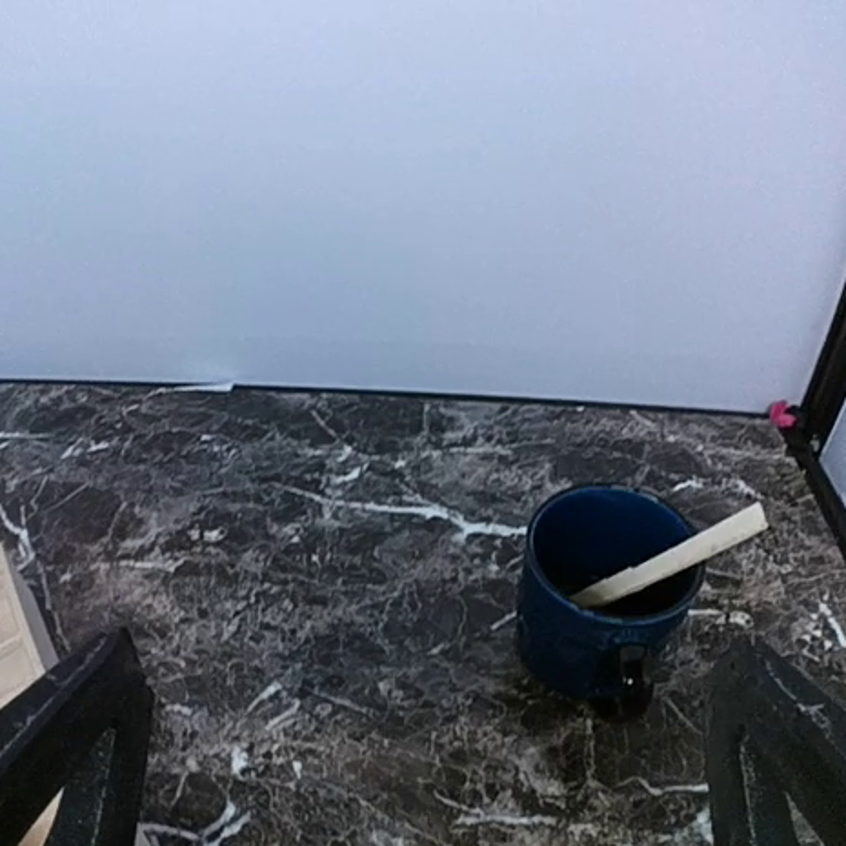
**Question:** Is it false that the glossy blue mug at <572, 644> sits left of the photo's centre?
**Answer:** yes

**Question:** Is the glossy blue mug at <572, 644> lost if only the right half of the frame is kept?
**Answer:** no

